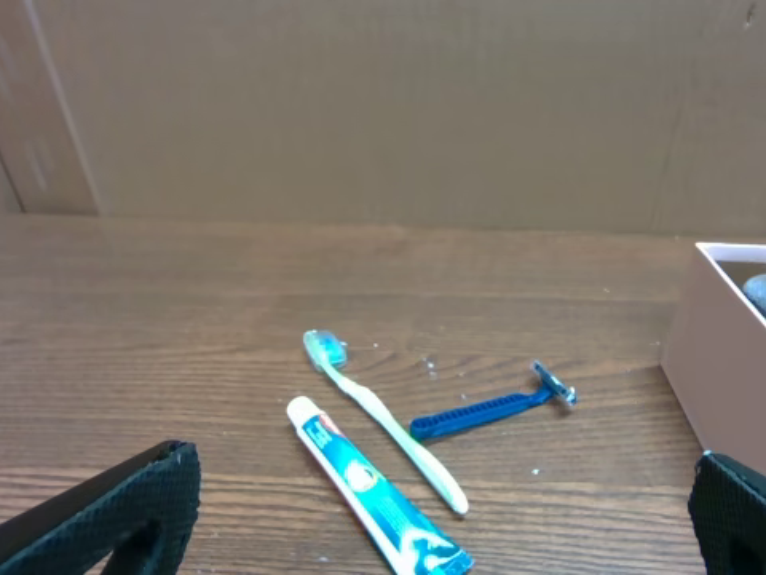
**Question:** Distance of the blue razor at pixel x=442, y=424 from the gripper fingertips? Give it in m. No need to be exact.
**Answer:** 0.23 meters

**Question:** left or right of the jaws: the toothbrush at pixel x=329, y=356
**Answer:** left

**Question:** how far in front of the tool tip is the toothbrush at pixel x=329, y=356, along the approach
Give it in m. No need to be exact.
**Answer:** 0.25 meters

